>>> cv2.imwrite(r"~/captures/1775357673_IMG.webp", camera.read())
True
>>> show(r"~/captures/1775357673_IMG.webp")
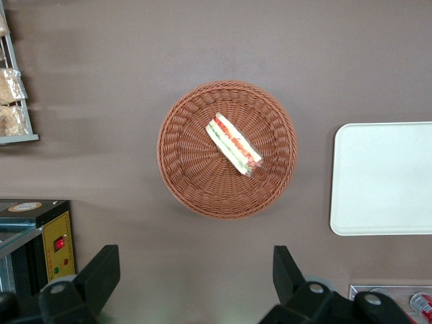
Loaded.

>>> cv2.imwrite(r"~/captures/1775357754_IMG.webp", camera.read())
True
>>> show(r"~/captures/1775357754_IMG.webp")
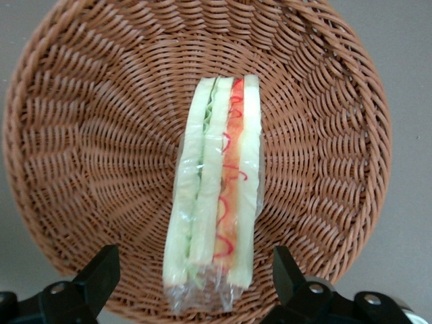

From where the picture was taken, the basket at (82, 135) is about 0.243 m away.
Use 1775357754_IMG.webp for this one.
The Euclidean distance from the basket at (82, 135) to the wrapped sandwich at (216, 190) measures 0.162 m.
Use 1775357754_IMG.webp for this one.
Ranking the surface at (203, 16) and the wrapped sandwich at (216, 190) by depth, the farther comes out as the surface at (203, 16).
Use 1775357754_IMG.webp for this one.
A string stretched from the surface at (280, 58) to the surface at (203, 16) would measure 0.069 m.
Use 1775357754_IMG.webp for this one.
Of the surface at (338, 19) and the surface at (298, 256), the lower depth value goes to the surface at (338, 19).
